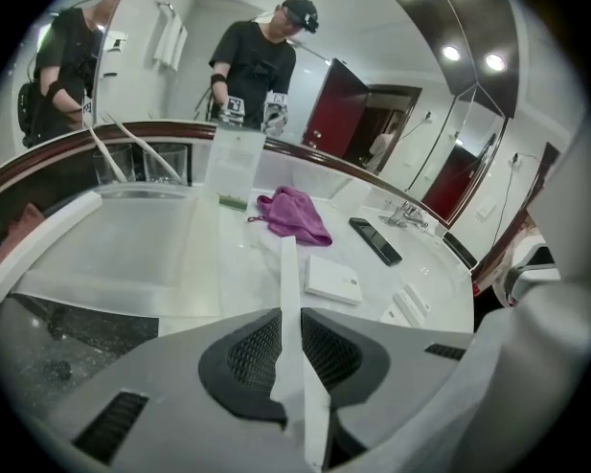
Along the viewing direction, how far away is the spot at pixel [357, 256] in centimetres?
about 28.8 centimetres
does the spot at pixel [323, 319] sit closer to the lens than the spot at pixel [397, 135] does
yep
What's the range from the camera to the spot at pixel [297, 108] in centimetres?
about 160.2 centimetres
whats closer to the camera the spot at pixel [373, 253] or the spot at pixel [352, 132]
the spot at pixel [373, 253]
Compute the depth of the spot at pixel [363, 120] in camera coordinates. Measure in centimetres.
about 143.7 centimetres
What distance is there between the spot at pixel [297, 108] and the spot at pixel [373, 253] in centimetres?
about 221.6 centimetres
